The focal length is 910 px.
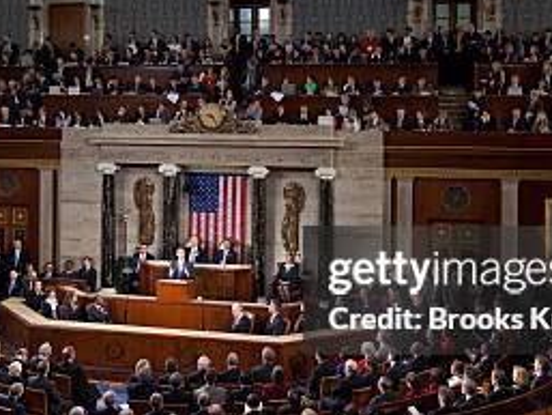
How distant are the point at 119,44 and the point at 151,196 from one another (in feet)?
22.9

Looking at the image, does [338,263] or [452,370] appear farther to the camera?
[338,263]

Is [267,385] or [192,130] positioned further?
[192,130]

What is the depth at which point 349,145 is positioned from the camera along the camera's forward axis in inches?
709

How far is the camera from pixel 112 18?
23867 mm

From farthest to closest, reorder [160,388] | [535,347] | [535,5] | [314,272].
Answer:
[535,5]
[314,272]
[535,347]
[160,388]

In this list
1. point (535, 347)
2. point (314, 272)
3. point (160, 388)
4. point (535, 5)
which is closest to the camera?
point (160, 388)

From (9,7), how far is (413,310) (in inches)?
568

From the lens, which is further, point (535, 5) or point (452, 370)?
point (535, 5)

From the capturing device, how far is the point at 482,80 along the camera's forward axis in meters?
19.7

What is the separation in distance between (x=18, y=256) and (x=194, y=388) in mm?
8800

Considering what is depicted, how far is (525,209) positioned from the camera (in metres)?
18.0

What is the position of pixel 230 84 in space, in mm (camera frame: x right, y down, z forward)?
(-1015, -2741, 20171)

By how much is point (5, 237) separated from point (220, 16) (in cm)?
805

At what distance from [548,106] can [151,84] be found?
8.44m

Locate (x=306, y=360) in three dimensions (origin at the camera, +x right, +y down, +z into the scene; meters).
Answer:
(0.44, 2.36, 14.47)

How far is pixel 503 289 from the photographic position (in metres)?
17.6

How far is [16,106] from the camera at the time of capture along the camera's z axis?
20.3 meters

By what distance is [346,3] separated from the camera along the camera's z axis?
23.0 metres

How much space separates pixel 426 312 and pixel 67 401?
7.41 m

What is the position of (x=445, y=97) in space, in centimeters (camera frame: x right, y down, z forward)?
(349, -229, 1918)

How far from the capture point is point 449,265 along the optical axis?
18.2 meters

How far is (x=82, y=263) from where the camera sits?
18.6m
